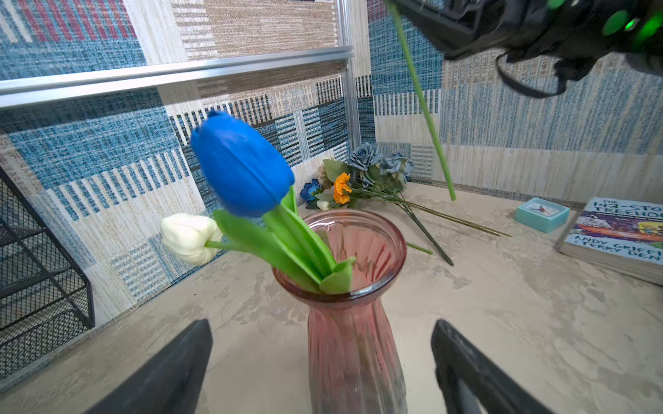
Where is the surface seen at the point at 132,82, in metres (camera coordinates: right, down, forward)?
(-0.312, -0.184, 0.390)

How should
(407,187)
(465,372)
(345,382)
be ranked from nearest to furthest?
1. (465,372)
2. (345,382)
3. (407,187)

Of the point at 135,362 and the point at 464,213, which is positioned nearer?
the point at 135,362

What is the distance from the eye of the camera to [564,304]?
0.326m

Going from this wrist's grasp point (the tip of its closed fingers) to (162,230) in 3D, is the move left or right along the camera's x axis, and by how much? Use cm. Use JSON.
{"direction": "left", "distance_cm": 11.0}

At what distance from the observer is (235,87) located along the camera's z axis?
56.1 centimetres

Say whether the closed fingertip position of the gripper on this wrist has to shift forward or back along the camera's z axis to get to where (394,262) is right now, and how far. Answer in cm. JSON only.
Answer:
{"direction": "forward", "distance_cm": 5.7}

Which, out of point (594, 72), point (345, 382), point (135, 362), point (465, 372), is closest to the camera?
point (465, 372)

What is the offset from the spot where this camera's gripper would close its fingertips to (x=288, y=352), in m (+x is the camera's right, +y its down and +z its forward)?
(-0.042, 0.156, 0.242)

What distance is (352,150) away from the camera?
900 millimetres

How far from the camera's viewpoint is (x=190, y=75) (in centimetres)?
44.7

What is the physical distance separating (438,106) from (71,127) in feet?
2.635

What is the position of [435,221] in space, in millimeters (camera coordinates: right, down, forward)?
(273, 47, 539)

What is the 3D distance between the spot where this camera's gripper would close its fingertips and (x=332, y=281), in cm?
3.6

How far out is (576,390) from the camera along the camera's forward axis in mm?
247

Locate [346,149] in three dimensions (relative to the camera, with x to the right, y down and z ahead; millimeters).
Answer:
(105, -180, 884)

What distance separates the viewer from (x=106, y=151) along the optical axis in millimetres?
424

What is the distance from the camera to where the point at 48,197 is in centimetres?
38.5

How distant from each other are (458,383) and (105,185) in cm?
57.2

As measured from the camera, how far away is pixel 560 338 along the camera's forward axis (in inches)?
11.43

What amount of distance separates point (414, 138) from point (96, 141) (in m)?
0.775

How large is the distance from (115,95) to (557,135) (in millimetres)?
892

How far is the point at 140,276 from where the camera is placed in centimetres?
49.4

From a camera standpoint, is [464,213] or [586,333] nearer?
[586,333]

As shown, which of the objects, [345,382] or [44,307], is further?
[44,307]

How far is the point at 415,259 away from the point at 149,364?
0.452m

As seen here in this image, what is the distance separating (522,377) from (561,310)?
0.126 m
